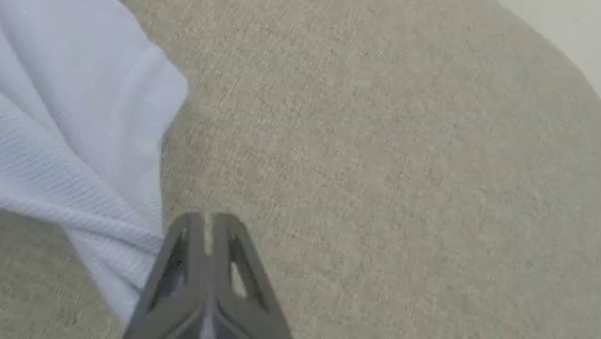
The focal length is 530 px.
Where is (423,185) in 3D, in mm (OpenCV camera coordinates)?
(59, 8, 279)

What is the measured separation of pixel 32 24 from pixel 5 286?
0.305 ft

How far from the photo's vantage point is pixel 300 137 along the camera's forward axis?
0.815ft

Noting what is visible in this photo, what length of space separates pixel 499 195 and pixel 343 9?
13.2 cm

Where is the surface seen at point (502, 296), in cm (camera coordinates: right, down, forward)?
(9.7, 6.2, 28.2)

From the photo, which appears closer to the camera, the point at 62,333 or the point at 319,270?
the point at 62,333

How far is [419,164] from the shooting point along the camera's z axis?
28.2 cm

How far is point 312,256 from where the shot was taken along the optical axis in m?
0.227

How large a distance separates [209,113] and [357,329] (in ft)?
0.357

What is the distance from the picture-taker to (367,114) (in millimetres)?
277

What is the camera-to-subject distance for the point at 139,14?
0.750 feet

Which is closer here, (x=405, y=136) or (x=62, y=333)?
(x=62, y=333)

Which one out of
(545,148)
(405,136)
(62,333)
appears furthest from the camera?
(545,148)

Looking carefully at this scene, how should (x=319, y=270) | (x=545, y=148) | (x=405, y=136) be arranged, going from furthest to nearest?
(x=545, y=148), (x=405, y=136), (x=319, y=270)

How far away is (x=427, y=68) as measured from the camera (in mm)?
318

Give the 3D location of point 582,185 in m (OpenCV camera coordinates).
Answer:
(0.172, 0.009, 0.363)

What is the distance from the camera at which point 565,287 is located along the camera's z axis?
31.4cm

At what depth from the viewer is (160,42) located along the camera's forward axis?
0.227m

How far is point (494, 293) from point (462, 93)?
0.114m

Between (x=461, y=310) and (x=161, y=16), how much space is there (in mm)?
193

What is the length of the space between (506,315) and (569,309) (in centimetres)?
5.2

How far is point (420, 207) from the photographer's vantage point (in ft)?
0.891

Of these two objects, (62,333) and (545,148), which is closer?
(62,333)
